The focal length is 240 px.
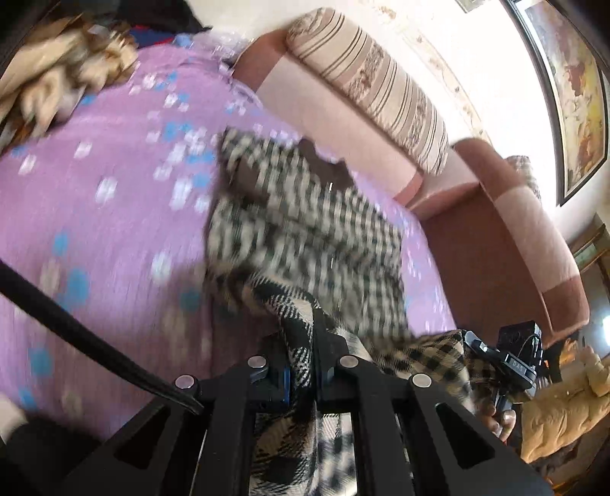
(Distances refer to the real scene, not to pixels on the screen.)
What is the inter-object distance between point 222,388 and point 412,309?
53.1cm

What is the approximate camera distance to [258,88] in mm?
532

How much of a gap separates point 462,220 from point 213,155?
98.3 cm

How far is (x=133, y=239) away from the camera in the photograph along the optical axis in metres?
0.187

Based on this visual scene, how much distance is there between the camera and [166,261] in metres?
0.204

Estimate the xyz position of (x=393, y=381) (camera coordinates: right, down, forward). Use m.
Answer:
(0.032, 0.045, 0.071)

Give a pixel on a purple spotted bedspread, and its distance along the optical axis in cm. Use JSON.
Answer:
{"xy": [106, 214], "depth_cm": 17.4}

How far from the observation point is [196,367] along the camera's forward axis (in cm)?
17.4

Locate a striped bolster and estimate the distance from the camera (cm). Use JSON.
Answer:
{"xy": [373, 88], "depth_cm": 56.4}

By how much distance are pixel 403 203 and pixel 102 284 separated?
1.002 m

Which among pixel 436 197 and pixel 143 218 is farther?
pixel 436 197

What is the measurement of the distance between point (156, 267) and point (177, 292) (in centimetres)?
3.2

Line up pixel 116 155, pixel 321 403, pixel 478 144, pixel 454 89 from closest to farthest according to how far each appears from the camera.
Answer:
pixel 321 403
pixel 116 155
pixel 454 89
pixel 478 144

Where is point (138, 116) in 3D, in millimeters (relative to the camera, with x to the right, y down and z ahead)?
(-252, -213, 248)

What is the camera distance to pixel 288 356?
0.087 meters

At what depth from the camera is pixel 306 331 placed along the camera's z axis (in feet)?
0.332

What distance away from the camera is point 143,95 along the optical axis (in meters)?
0.269

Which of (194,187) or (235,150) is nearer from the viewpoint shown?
(194,187)

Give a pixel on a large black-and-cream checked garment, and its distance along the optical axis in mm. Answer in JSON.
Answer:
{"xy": [305, 229], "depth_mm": 324}

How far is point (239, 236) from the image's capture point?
272 mm
